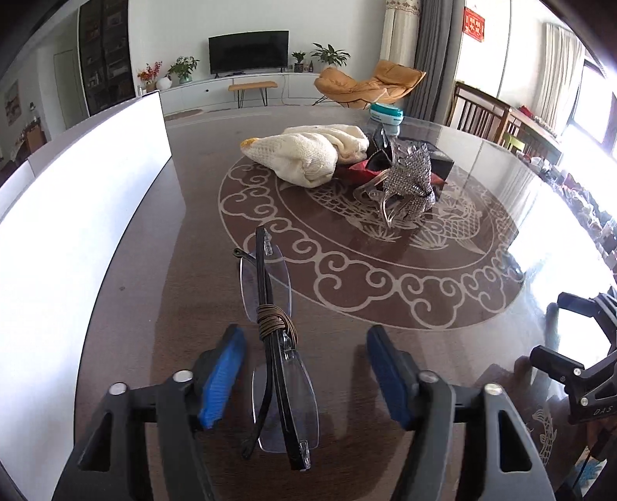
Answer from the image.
Euclidean the sparkling hair clip @ (410, 181)–the cream knitted cloth @ (305, 161) = 9.0 centimeters
the sparkling hair clip @ (410, 181) or the cream knitted cloth @ (305, 161) farther away = the cream knitted cloth
viewer distance to point (384, 247) = 18.0 centimeters
point (278, 227) distance from lens = 18.7 centimeters
depth of point (254, 274) = 15.5 centimeters
point (351, 150) camera distance = 23.2 centimeters
lens-to-point (209, 92) distance = 207.5 centimeters
